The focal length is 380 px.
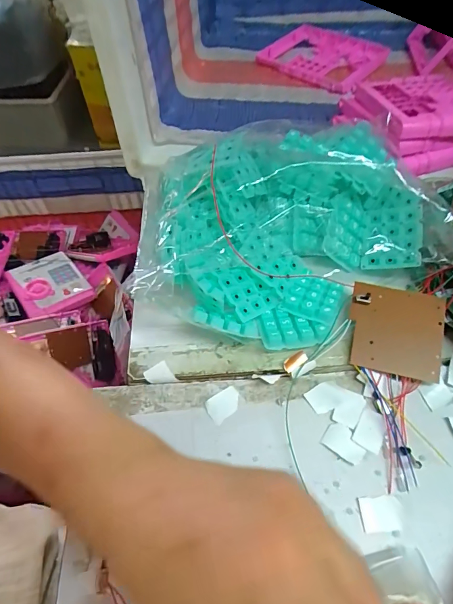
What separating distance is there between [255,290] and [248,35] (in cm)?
58.4

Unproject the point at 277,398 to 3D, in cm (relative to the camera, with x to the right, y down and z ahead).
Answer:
(4.1, 7.7, 30.5)

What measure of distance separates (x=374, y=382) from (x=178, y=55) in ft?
1.73

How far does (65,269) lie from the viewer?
0.81m

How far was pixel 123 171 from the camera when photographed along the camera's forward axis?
0.96 meters

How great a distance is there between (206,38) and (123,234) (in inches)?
19.61

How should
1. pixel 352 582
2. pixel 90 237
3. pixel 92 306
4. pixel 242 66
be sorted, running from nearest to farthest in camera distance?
1. pixel 352 582
2. pixel 242 66
3. pixel 92 306
4. pixel 90 237

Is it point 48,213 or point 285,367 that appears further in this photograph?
point 48,213

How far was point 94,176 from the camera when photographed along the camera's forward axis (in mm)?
974

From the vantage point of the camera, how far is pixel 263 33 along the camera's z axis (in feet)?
2.23

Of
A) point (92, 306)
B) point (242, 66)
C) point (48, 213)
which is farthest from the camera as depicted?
point (48, 213)

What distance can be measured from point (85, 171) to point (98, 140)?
81.6cm

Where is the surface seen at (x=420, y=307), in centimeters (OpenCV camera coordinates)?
(16.3, 0.5, 31.8)

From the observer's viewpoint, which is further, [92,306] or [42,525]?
[92,306]

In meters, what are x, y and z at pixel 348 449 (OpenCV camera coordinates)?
(0.090, 0.109, 0.280)

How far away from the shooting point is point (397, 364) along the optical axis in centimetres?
30.4

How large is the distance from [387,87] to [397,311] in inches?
12.21

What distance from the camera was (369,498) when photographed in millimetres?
262

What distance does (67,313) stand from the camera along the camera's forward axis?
2.427 feet

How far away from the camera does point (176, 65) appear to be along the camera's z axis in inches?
22.50

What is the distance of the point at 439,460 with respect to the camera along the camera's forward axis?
27.5cm

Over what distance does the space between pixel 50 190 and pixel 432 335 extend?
992 mm

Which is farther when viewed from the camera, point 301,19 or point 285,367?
point 301,19
